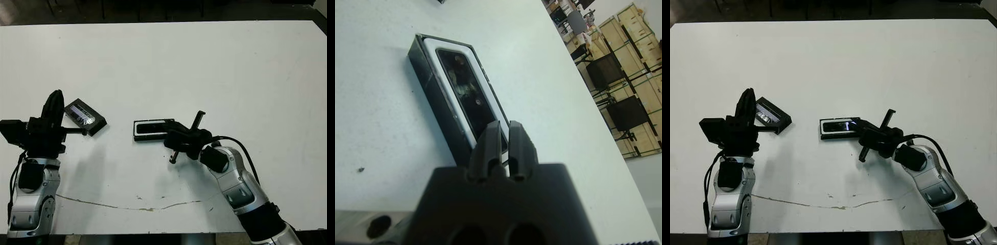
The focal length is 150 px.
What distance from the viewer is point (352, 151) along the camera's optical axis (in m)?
0.07

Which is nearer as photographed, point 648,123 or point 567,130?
point 567,130

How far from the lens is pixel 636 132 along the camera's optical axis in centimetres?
222.2

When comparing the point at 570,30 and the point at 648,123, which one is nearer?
the point at 648,123

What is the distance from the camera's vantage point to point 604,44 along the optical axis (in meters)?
2.60

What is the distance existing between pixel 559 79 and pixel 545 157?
0.26m

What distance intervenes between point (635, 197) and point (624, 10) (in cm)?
338.8

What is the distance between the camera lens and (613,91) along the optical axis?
2330 mm

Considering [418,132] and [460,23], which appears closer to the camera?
[418,132]

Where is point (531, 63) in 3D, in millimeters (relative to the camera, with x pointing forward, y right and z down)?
(282, 52, -127)

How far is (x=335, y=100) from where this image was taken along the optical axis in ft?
0.24

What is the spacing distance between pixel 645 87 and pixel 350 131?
2.99 meters

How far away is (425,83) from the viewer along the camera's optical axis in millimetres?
106

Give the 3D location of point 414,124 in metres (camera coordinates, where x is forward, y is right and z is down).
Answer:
(0.096, -0.057, -0.004)

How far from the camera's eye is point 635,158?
88.18 inches

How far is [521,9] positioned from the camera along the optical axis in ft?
1.25

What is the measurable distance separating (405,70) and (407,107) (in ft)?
0.10

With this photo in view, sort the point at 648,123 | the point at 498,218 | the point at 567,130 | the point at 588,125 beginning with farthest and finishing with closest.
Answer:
the point at 648,123 → the point at 588,125 → the point at 567,130 → the point at 498,218

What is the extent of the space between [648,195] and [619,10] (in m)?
2.98

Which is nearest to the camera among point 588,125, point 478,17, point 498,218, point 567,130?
point 498,218

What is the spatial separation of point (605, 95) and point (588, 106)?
2.31 m

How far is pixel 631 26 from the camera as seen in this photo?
239.7cm

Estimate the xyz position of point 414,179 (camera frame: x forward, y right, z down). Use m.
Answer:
(0.085, -0.050, 0.027)
